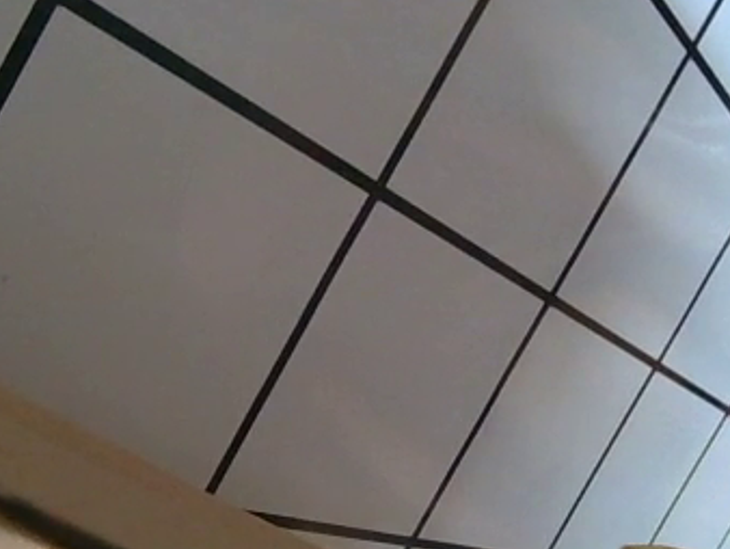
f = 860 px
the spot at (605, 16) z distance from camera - 263 mm.
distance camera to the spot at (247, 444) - 237 mm.
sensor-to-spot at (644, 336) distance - 358 mm.
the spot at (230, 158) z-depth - 198 mm.
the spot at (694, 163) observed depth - 329 mm.
